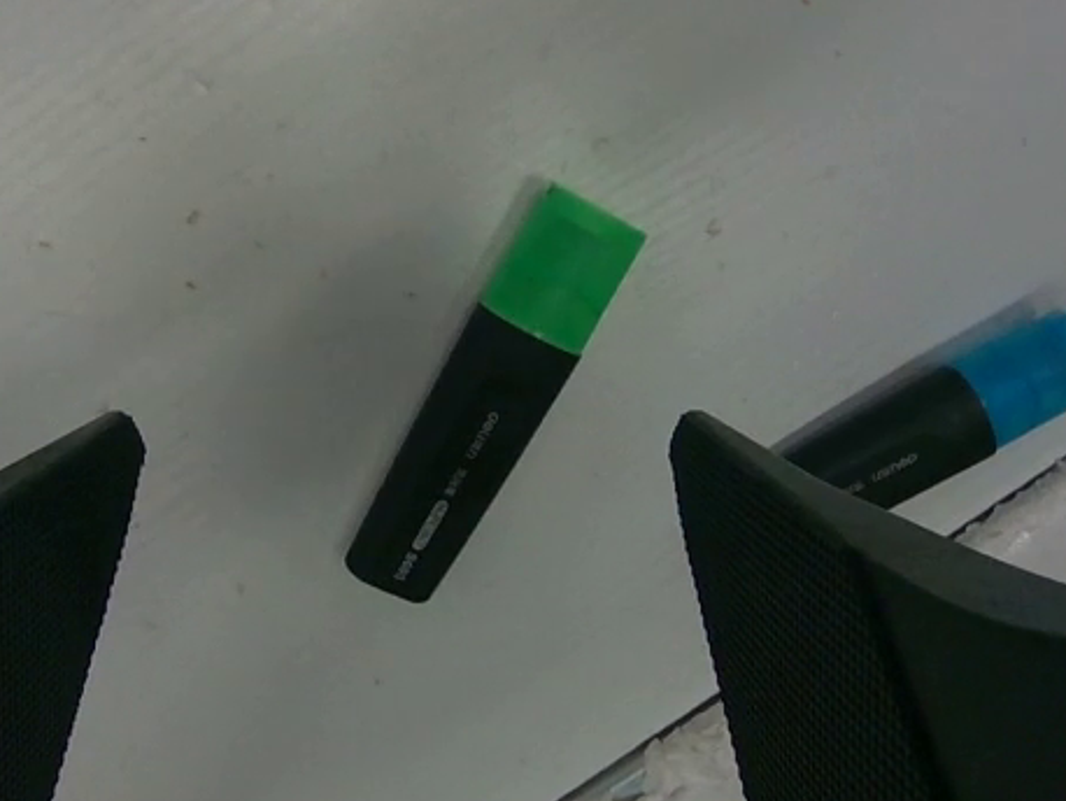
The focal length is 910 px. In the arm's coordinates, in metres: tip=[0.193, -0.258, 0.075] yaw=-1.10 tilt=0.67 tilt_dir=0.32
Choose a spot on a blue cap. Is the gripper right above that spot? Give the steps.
Blue cap: at (1039, 371)
Going straight down, the gripper lands at: (370, 370)
Error right in the image ≈ 0.165 m
Error up in the image ≈ -0.001 m
Image right, in the arm's axes = (cos(yaw), sin(yaw)) = (cos(-1.10), sin(-1.10)) = (0.454, -0.891)
Image up, in the arm's axes = (-sin(yaw), cos(yaw)) = (0.891, 0.454)
Move = error right × image right + error up × image up = 0.165 × (0.454, -0.891) + (-0.001) × (0.891, 0.454) = (0.074, -0.147) m
Target = tip + move = (0.193, -0.258) + (0.074, -0.147) = (0.267, -0.405) m
Distance to move = √(0.074² + (-0.147)²) = 0.165 m
Lined up (within 0.02 m)? 0.165 ≥ 0.02, so no
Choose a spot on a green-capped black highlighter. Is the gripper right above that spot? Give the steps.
Green-capped black highlighter: at (562, 268)
Going straight down, the gripper lands at: (370, 370)
Error right in the image ≈ 0.041 m
Error up in the image ≈ 0.026 m
Image right, in the arm's axes = (cos(yaw), sin(yaw)) = (cos(-1.10), sin(-1.10)) = (0.454, -0.891)
Image up, in the arm's axes = (-sin(yaw), cos(yaw)) = (0.891, 0.454)
Move = error right × image right + error up × image up = 0.041 × (0.454, -0.891) + 0.026 × (0.891, 0.454) = (0.042, -0.025) m
Target = tip + move = (0.193, -0.258) + (0.042, -0.025) = (0.235, -0.283) m
Distance to move = √(0.042² + (-0.025)²) = 0.049 m
Lined up (within 0.02 m)? 0.049 ≥ 0.02, so no
